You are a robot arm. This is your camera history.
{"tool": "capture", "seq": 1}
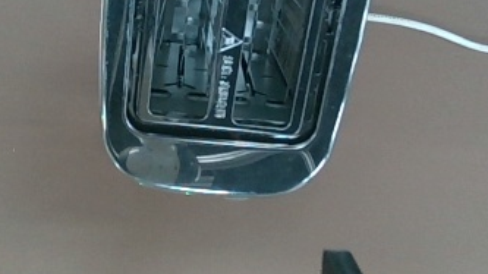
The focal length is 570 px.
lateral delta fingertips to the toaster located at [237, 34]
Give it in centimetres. Right: 3.6 cm
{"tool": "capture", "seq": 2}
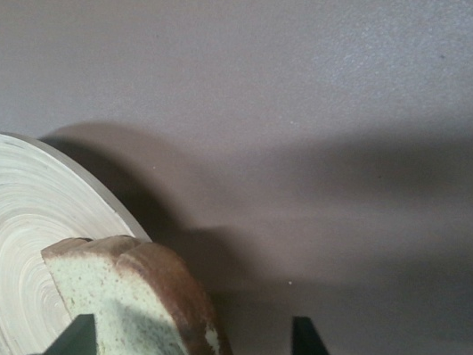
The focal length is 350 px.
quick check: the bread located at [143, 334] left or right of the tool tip Left
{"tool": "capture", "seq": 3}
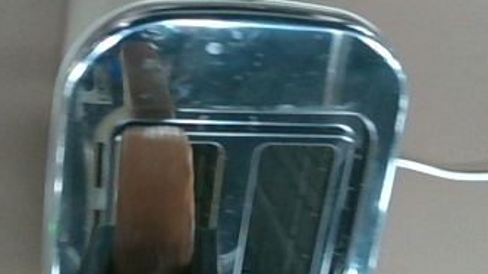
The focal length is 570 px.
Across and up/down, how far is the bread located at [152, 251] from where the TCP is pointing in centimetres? Left: 0.0 cm, up: 1.5 cm
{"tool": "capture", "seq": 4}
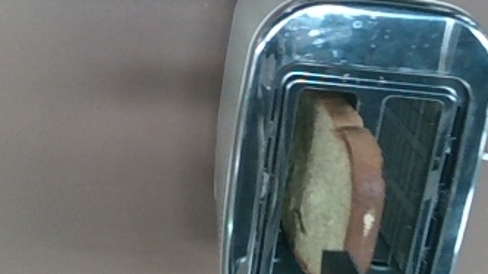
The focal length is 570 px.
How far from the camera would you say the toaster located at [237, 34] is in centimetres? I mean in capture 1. 33.8 cm
